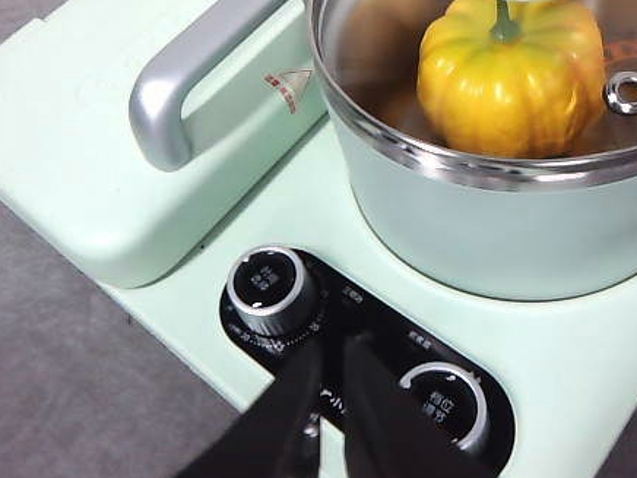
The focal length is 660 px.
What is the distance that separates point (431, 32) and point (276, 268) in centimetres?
12.6

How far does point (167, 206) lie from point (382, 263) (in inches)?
3.81

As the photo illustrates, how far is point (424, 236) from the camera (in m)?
0.251

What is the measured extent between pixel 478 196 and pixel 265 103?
13.3 centimetres

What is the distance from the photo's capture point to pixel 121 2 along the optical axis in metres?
0.371

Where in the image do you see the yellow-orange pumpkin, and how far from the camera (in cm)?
(512,75), 26.3 cm

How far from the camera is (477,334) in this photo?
0.262m

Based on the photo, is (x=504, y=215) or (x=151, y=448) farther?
(x=151, y=448)

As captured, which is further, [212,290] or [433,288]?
[212,290]

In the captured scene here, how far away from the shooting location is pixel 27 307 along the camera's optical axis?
0.381m

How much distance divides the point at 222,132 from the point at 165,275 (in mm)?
71

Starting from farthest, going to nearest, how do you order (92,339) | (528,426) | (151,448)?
(92,339)
(151,448)
(528,426)

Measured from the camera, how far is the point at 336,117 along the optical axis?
239 millimetres

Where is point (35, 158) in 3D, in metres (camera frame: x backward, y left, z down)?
(-0.315, 0.134, -0.038)

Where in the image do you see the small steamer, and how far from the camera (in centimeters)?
(507, 222), 21.8 centimeters

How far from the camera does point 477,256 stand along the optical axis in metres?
0.243

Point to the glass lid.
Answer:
(551, 19)

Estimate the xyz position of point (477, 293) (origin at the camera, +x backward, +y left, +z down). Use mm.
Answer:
(-268, -64, 22)

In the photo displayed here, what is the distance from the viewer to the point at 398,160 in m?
0.216

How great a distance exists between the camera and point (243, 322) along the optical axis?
283mm
